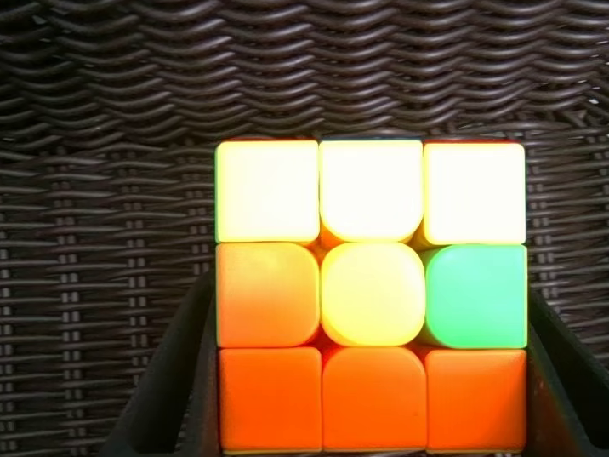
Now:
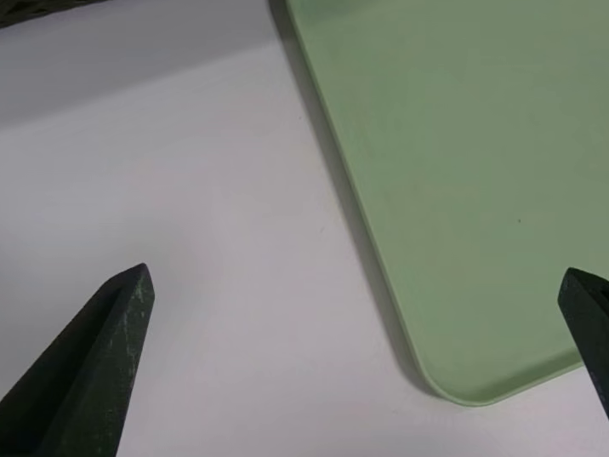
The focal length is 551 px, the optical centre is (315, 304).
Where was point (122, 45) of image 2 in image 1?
out of view
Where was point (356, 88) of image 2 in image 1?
out of view
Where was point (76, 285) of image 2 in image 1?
out of view
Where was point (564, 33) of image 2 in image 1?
out of view
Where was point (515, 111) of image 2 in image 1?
out of view
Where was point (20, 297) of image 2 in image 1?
out of view
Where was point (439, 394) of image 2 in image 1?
out of view
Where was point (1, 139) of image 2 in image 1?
out of view
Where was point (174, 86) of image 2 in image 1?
out of view
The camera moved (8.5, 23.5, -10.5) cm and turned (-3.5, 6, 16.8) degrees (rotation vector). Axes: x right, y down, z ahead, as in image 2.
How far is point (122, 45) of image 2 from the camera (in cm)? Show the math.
Same point in image 1: out of view, so can't triangulate
Depth: about 28.8 cm
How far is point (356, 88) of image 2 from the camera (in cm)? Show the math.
Same point in image 1: out of view, so can't triangulate
Depth: about 30.2 cm
